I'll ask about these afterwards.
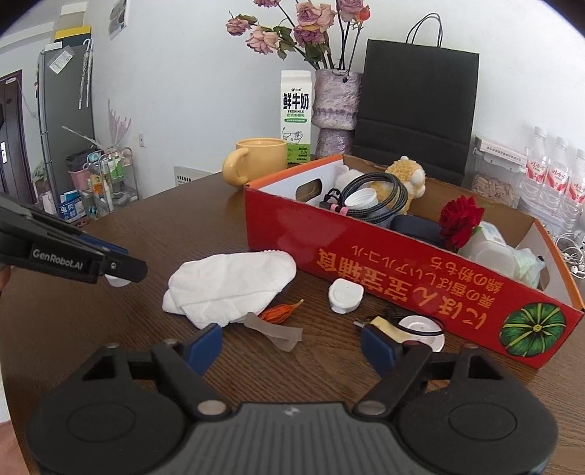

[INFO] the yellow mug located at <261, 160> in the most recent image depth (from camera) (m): 0.438
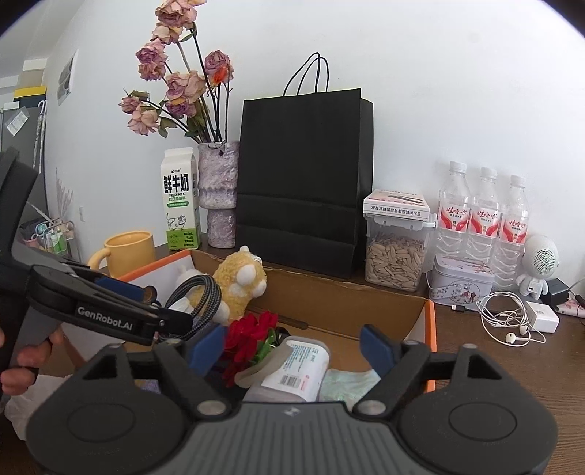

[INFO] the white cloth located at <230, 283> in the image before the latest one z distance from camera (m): 0.218
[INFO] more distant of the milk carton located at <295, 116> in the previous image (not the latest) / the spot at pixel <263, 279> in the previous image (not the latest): milk carton located at <295, 116> in the previous image (not the latest)
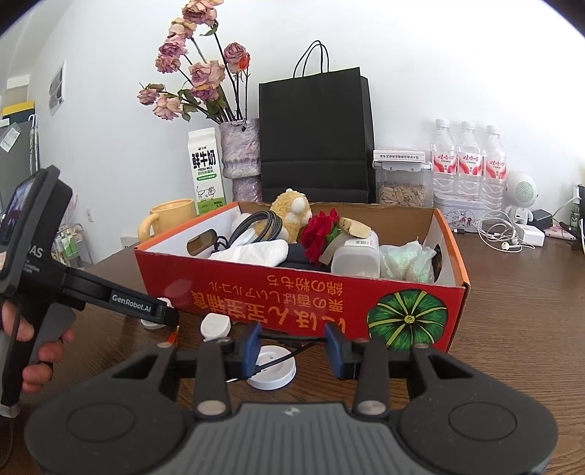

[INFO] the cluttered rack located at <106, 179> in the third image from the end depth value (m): 1.359
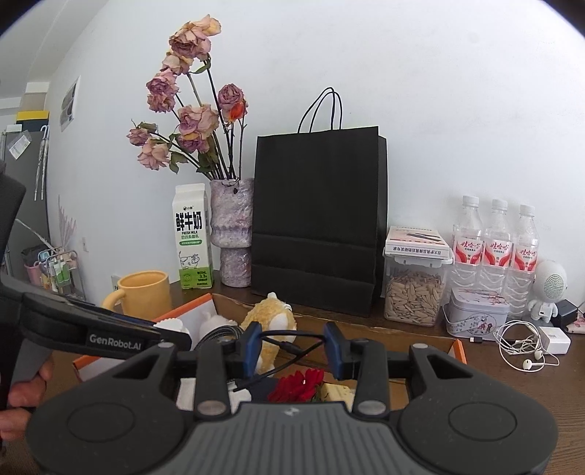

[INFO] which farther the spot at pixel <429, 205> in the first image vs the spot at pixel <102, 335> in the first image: spot at pixel <429, 205> in the first image
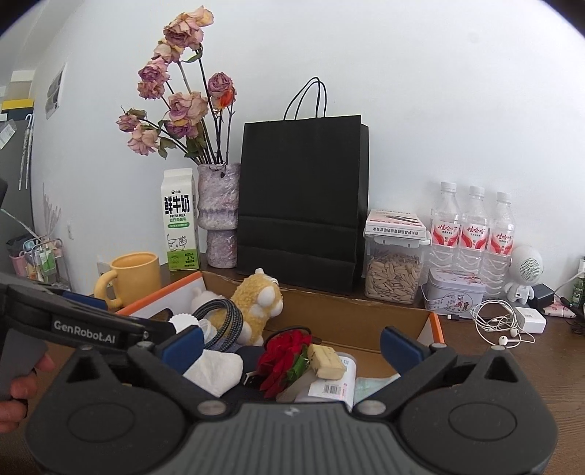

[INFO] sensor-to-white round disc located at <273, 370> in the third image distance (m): 0.189
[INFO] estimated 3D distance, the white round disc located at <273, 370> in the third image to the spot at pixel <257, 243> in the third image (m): 0.165
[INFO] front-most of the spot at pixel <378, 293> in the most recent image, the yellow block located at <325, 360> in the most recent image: yellow block located at <325, 360> in the most recent image
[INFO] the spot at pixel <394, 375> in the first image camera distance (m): 0.070
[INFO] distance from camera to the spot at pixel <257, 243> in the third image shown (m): 0.316
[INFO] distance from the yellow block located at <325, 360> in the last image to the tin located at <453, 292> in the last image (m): 0.327
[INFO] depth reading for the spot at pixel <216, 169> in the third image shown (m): 0.629
